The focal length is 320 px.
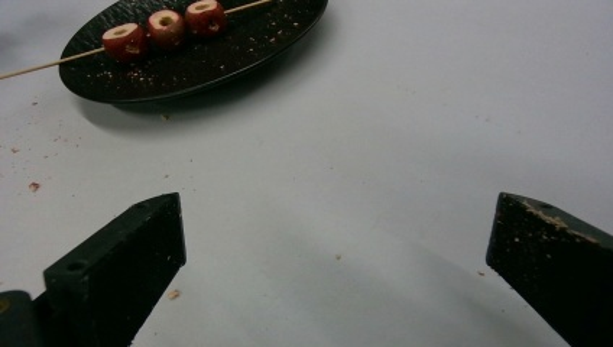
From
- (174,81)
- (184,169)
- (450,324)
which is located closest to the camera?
(450,324)

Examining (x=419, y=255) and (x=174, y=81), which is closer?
(x=419, y=255)

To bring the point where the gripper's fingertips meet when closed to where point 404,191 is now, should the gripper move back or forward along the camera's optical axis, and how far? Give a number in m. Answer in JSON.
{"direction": "forward", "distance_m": 0.029}

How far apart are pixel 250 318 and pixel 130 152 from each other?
0.423 ft

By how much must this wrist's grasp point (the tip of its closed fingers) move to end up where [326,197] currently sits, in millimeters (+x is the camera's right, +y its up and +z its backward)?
(0, -5, -34)

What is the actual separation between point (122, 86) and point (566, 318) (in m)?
0.241

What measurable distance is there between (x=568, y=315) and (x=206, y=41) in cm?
25.3

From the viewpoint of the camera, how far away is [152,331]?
0.395 feet

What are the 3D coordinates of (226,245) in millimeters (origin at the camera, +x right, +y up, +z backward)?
(-35, -32, -139)

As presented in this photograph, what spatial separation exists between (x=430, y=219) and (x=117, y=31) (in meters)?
0.244

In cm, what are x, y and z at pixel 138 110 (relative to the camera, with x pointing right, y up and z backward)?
(-11.5, 4.3, -21.5)

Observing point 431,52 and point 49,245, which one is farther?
point 431,52

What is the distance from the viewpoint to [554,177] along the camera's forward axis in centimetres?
13.3

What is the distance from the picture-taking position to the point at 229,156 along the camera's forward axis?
0.172 meters

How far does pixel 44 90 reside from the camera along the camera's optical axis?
0.252 m

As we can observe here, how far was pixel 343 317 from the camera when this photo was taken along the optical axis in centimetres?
11.3

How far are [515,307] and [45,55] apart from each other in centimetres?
39.7

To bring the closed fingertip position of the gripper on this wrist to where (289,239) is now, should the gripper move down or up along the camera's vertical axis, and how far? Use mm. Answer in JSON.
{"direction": "down", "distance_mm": 22}

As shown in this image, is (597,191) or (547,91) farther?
(547,91)

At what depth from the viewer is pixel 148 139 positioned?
19.3 cm

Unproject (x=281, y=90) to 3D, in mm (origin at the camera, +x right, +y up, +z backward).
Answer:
(-16, 53, -202)

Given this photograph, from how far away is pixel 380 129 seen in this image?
0.546 ft

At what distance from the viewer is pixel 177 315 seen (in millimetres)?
123

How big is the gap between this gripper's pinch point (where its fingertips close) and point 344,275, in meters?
0.035

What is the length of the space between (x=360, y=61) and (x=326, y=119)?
0.058 meters

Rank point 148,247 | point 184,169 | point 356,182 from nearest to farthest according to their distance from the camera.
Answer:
point 148,247 < point 356,182 < point 184,169

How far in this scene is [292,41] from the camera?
0.634ft
